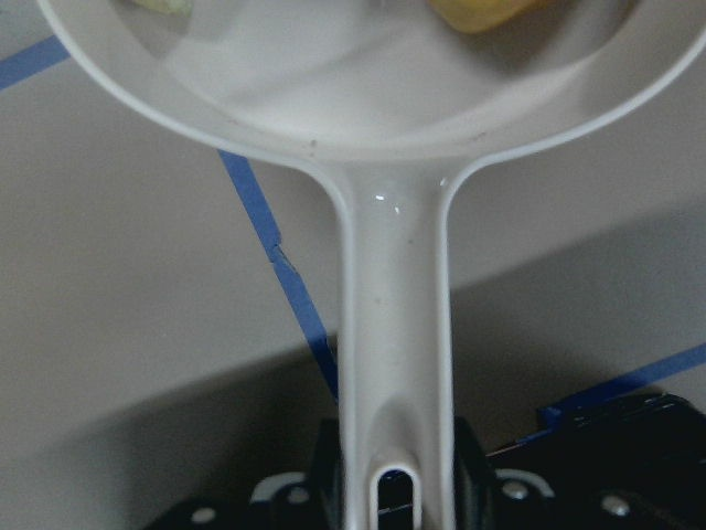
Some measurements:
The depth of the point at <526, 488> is 11.4 centimeters.
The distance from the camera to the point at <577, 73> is 19.2 centimeters.
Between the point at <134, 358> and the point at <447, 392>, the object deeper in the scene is the point at <134, 358>.
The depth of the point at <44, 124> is 21.5 centimeters.
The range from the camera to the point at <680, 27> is 17.3 centimeters.
